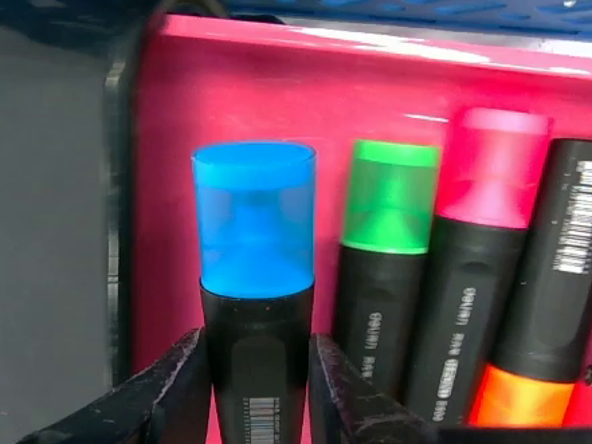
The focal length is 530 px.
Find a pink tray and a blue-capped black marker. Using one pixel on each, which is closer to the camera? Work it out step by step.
Pink tray: at (219, 81), depth ≈ 15.6 cm
Blue-capped black marker: at (253, 185), depth ≈ 10.1 cm
Depths: 10.1 < 15.6
Answer: blue-capped black marker
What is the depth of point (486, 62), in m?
0.128
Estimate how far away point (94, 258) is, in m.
0.136
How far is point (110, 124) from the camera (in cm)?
12.6
